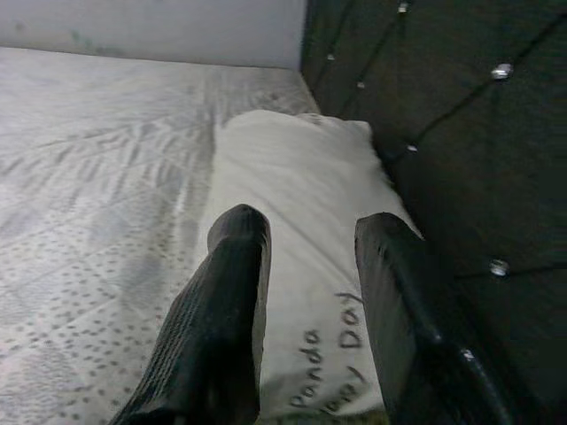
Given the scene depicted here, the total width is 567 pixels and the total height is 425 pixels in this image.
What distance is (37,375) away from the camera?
1.346 ft

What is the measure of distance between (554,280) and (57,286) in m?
0.59

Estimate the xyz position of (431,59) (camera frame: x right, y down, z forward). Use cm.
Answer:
(21.6, -21.9, 53.4)

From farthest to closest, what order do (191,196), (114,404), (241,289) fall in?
1. (191,196)
2. (114,404)
3. (241,289)

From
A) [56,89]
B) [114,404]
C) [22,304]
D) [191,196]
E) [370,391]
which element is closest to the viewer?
[370,391]

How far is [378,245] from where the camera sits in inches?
3.36

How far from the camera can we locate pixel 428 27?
543 millimetres

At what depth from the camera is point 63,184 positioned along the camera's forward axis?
0.70 metres

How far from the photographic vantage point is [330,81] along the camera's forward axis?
1000 mm

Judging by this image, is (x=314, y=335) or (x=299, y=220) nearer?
(x=314, y=335)

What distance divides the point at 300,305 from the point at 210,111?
0.80 metres

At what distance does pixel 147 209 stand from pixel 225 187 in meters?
0.22

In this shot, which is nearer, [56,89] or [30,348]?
[30,348]

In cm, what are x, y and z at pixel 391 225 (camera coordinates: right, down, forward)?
(2.6, 0.4, 8.9)

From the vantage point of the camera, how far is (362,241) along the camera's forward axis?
0.10 metres

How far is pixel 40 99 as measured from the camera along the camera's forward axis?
38.71 inches

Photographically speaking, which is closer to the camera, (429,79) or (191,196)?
(429,79)

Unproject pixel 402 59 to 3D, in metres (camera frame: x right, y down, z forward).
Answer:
(0.201, -0.252, 0.615)

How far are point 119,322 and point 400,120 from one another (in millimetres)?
534

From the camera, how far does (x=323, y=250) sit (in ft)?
1.31

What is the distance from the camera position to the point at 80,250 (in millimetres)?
568

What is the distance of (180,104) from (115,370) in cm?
80.7

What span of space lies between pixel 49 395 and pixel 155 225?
298mm
